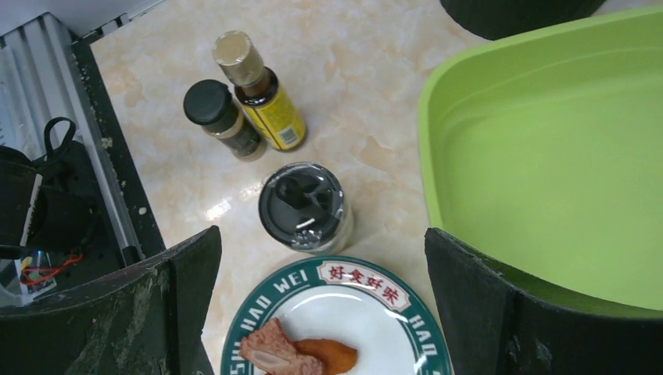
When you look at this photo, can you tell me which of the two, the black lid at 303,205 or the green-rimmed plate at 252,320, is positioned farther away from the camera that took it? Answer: green-rimmed plate
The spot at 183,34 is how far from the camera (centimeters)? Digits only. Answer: 42.4
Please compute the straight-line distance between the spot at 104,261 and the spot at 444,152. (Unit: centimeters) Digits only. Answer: 37.2
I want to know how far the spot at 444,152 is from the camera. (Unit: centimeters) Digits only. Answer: 33.9
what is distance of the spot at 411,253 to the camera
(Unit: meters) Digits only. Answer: 0.325
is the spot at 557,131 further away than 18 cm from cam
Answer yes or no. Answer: yes
